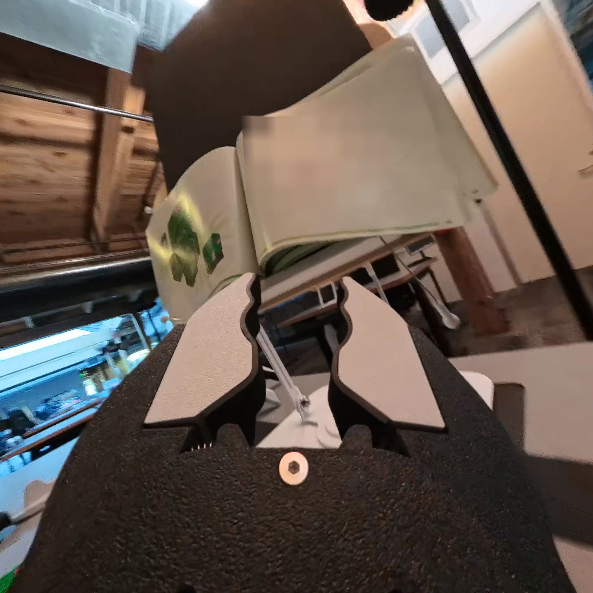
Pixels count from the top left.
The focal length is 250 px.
estimated 3D distance, the surface at 428,166 to the surface at 113,77:
321 cm
lens-to-surface at 503,194 distance:
270 cm
which farther the surface at 24,267 or the surface at 515,34:
the surface at 24,267
3D distance between the surface at 515,34 and the surface at 503,194:
141 cm
Distance (the surface at 471,28, the surface at 212,281):
389 cm
distance camera to the surface at 471,28:
246 cm
